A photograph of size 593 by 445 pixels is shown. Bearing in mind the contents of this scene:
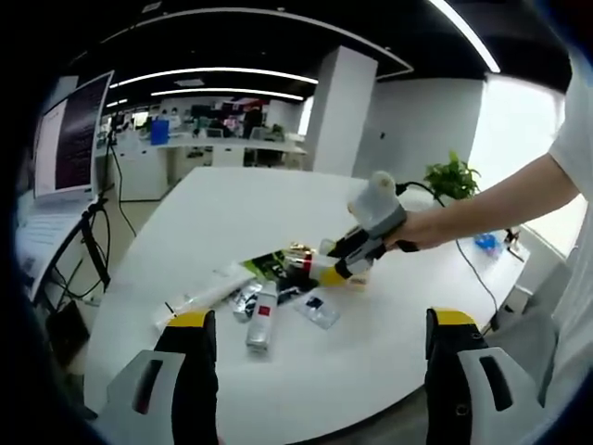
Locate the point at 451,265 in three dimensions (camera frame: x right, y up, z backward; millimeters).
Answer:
(415, -113, -488)

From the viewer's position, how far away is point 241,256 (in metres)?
0.37

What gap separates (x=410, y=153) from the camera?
252.8 cm

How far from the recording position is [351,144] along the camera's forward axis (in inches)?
110.52

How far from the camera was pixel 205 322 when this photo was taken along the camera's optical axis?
0.264 ft

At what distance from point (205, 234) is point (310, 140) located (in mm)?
2782

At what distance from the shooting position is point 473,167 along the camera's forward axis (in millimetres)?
1685

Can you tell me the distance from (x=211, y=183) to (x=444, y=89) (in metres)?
3.06

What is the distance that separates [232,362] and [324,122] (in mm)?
2859

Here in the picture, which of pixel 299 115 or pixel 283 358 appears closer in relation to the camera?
pixel 283 358

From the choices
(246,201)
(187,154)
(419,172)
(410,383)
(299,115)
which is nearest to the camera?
(410,383)

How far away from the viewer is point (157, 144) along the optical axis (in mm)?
1775

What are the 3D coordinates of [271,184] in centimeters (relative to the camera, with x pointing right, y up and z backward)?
(-18.8, 18.7, -81.5)

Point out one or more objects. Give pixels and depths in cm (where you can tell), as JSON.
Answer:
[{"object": "stand", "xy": [86, 229]}, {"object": "green plant", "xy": [451, 176], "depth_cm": 86.9}, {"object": "round white table", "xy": [232, 204], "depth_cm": 57.4}]

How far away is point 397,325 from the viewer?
0.918ft

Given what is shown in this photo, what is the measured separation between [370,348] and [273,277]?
0.649ft

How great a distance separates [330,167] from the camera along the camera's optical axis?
290.6 cm

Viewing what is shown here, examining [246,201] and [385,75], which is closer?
[246,201]
